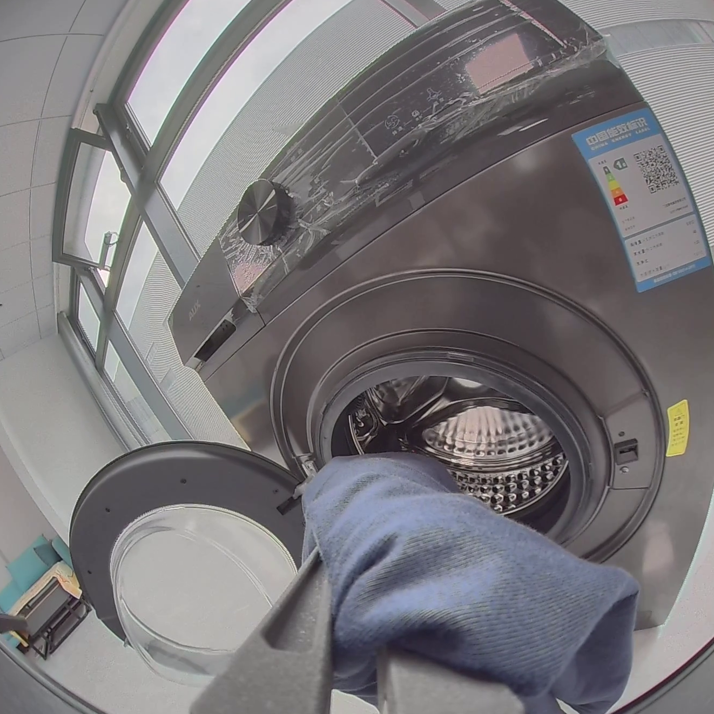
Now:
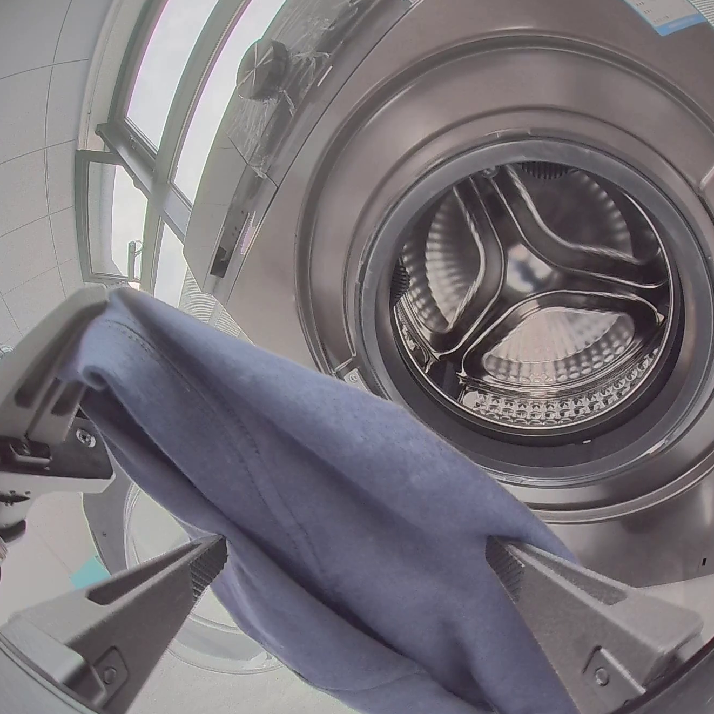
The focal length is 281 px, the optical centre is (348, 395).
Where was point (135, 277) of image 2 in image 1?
[105, 266]
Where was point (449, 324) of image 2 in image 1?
[399, 400]
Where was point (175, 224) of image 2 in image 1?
[153, 226]
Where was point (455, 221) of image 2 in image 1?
hidden
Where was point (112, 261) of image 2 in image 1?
[84, 245]
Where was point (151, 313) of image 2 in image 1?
moved
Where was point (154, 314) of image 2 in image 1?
moved
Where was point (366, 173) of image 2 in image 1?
[343, 340]
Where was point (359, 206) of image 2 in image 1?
[333, 361]
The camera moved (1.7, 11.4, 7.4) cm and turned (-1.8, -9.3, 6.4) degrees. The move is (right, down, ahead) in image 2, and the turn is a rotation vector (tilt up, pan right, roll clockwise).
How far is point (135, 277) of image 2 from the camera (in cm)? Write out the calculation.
Same point in image 1: (105, 266)
Lens distortion: too large to triangulate
Estimated depth: about 198.8 cm
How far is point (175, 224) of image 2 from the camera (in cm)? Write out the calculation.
Same point in image 1: (153, 226)
Lens distortion: too large to triangulate
Estimated depth: about 123.3 cm
